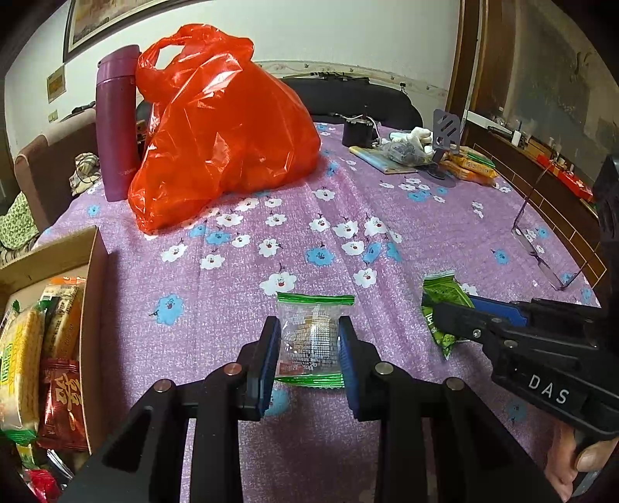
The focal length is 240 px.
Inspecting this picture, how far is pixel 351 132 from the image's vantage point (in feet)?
1.331

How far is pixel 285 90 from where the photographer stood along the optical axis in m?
0.246

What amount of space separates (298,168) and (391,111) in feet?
4.377

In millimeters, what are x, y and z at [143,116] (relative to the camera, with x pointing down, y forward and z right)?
(-905, 1015, -1035)

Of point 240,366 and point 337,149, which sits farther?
point 337,149

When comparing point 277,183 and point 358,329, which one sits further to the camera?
point 277,183

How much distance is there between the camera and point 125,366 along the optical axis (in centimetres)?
11.5

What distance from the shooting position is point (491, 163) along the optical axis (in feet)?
1.156

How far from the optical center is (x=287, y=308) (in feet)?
0.409

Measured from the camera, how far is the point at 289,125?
0.811 feet

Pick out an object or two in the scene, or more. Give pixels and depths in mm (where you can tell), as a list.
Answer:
- green packet (441, 294): 140 mm
- big red plastic bag (221, 132): 203 mm
- purple flask (116, 124)
- cardboard box (93, 294)
- purple flowered tablecloth (426, 232): 241 mm

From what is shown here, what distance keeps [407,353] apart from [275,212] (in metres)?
0.181

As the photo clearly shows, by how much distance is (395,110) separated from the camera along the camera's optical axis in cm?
119.7

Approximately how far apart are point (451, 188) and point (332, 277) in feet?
0.995

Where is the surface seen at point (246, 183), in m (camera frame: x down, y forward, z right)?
(-0.087, 0.253, -0.070)

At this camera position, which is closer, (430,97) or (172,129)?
(172,129)

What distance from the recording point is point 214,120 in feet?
0.628

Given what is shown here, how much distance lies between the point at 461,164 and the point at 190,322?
1.628 ft
